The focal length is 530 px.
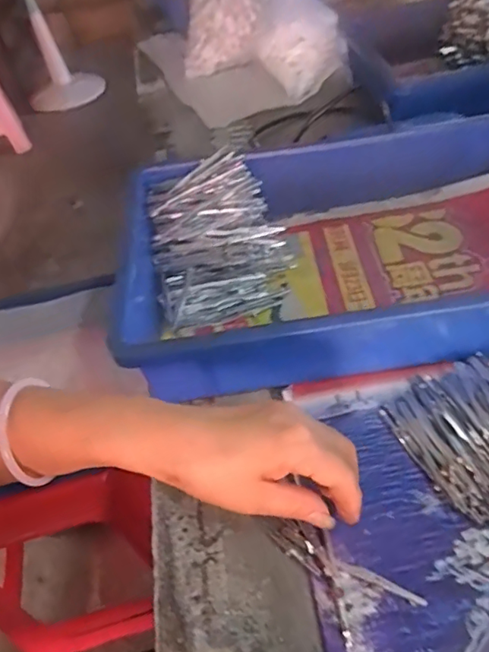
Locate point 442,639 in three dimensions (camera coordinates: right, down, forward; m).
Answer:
(0.118, 0.187, 0.281)

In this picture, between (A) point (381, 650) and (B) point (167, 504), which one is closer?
(A) point (381, 650)

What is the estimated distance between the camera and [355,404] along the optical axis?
425mm

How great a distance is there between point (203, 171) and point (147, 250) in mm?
99

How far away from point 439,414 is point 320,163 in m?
0.35

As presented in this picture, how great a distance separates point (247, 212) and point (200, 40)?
1.805ft

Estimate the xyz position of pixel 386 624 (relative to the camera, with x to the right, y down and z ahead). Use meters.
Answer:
(0.087, 0.183, 0.293)

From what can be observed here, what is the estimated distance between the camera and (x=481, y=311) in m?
0.40

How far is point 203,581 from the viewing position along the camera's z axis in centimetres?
33.3

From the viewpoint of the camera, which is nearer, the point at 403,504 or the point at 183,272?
the point at 403,504

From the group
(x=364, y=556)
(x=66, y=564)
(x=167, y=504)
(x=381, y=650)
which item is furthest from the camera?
(x=66, y=564)

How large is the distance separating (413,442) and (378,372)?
78 mm

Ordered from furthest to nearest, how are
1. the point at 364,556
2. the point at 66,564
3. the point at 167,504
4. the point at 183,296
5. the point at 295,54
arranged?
1. the point at 66,564
2. the point at 295,54
3. the point at 183,296
4. the point at 167,504
5. the point at 364,556

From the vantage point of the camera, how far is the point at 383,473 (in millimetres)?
372

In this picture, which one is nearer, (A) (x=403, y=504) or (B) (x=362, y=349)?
(A) (x=403, y=504)

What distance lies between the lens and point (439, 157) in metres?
0.62

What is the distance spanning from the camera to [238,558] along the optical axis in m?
0.34

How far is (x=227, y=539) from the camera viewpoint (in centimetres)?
35.3

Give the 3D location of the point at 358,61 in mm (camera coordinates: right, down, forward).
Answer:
(176, -384, 864)

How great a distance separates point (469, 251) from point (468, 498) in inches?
11.50

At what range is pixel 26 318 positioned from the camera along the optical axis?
799 mm

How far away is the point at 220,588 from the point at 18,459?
0.15 meters

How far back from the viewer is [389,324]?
1.298ft
